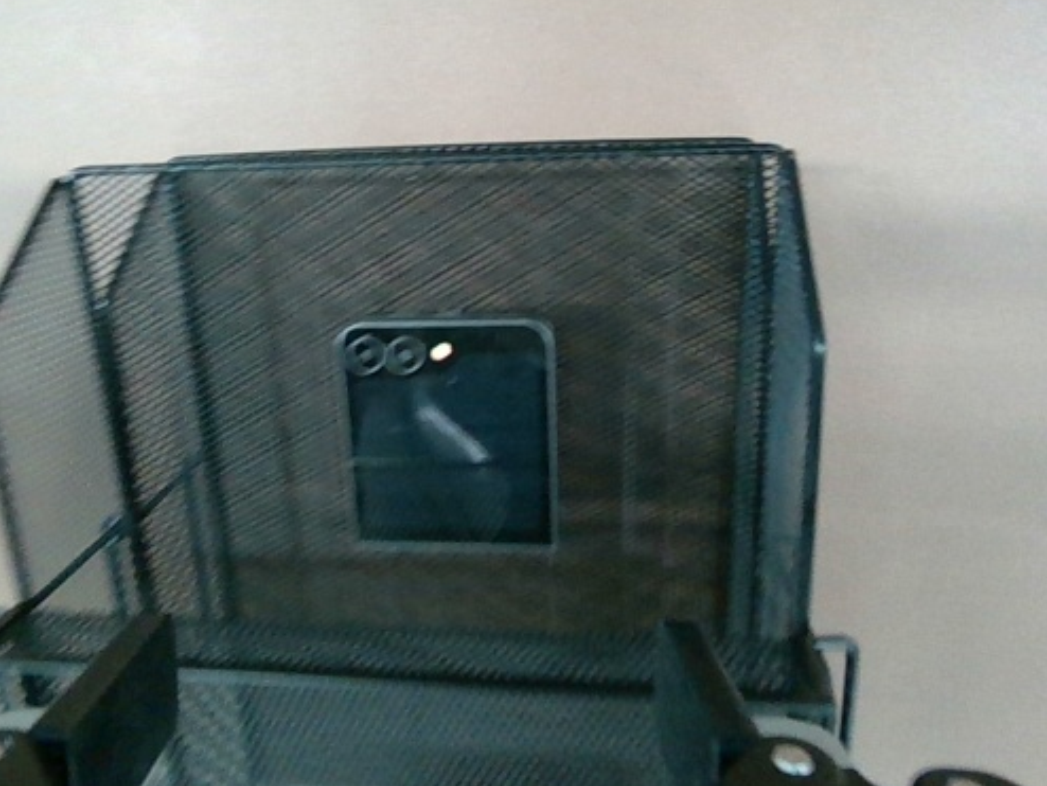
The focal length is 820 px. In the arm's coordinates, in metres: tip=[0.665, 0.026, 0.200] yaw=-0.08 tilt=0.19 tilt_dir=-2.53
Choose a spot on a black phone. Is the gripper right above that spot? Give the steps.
Black phone: at (452, 403)
Where the gripper would land: (490, 443)
Offset right in the image ≈ -0.013 m
Offset up in the image ≈ 0.014 m
Image right, in the arm's axes = (cos(yaw), sin(yaw)) = (cos(-0.08), sin(-0.08)) = (0.997, -0.080)
Image up, in the arm's axes = (-sin(yaw), cos(yaw)) = (0.080, 0.997)
Move = offset right × image right + offset up × image up = -0.013 × (0.997, -0.080) + 0.014 × (0.080, 0.997) = (-0.012, 0.015) m
Target = tip + move = (0.665, 0.026) + (-0.012, 0.015) = (0.653, 0.041) m
Length of the move = √((-0.012)² + 0.015²) = 0.019 m
Lined up (within 0.02 m)? 0.019 < 0.02, so yes
